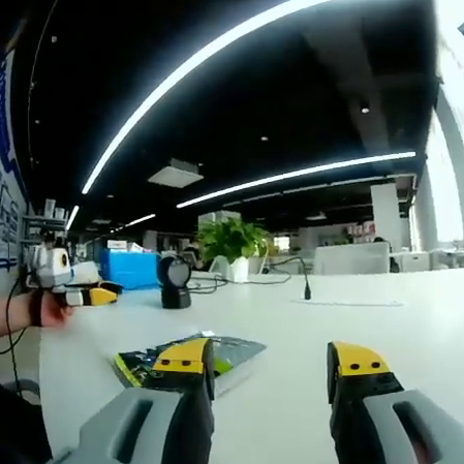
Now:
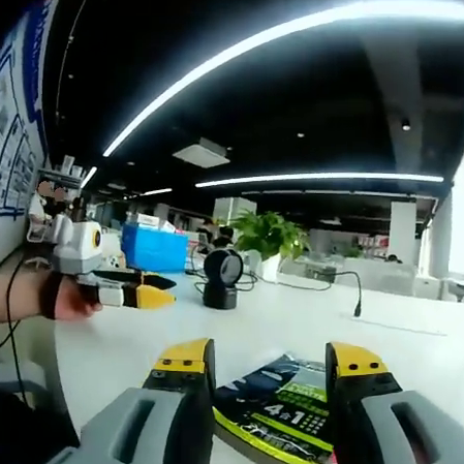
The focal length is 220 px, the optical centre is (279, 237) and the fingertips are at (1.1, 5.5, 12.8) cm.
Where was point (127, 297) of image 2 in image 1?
[85, 298]
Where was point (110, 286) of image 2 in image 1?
[73, 291]
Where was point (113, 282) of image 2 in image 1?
[75, 288]
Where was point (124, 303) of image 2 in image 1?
[83, 303]
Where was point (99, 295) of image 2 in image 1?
[66, 299]
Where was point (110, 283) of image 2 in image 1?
[73, 289]
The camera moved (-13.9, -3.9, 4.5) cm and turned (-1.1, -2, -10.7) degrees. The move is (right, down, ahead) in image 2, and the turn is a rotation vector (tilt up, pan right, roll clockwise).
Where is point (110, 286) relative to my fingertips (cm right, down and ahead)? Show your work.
Same point in image 1: (73, 291)
Lens distortion: too large to triangulate
Estimated depth ~ 20.3 cm
Right of the camera ~ -20.6 cm
Down from the camera ~ 6.0 cm
Offset = (right, down, depth) - fingertips = (-20.6, 6.0, 20.3) - (1.1, 5.5, 12.8) = (-21.7, 0.5, 7.5) cm
Between the fingers? no
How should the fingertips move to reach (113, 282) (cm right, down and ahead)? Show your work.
Same point in image 1: (75, 288)
Lens distortion: too large to triangulate
Estimated depth ~ 21.7 cm
Right of the camera ~ -21.3 cm
Down from the camera ~ 5.8 cm
Offset = (right, down, depth) - fingertips = (-21.3, 5.8, 21.7) - (1.1, 5.5, 12.8) = (-22.4, 0.3, 8.9) cm
Between the fingers? no
